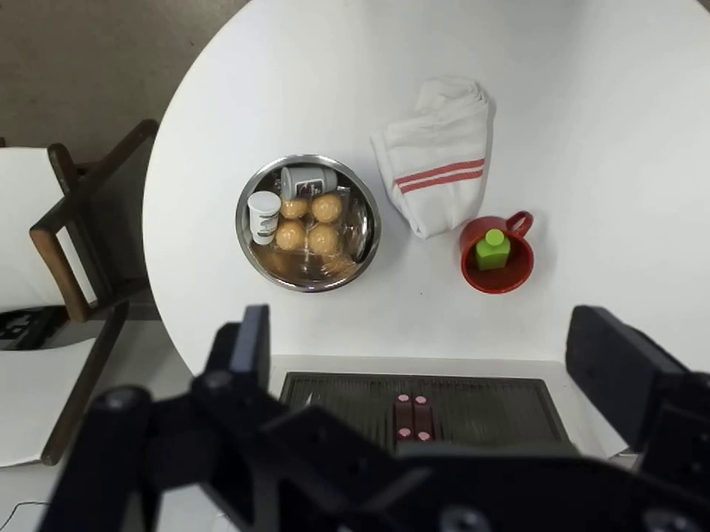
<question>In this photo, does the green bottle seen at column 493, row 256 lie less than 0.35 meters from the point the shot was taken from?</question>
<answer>no</answer>
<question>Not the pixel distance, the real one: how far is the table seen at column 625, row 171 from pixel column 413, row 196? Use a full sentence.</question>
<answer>Measured point to point, the table seen at column 625, row 171 and pixel column 413, row 196 are 0.28 meters apart.</answer>
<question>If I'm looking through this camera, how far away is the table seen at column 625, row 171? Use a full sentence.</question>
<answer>From the viewpoint of this photo, the table seen at column 625, row 171 is 0.75 meters away.</answer>
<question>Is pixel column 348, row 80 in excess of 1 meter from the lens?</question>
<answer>no</answer>
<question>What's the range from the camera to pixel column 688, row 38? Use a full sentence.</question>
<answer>The distance between the lens and pixel column 688, row 38 is 0.68 meters.</answer>
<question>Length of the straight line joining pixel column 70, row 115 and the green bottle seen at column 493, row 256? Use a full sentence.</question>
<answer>distance from pixel column 70, row 115 to the green bottle seen at column 493, row 256 is roughly 1.41 meters</answer>
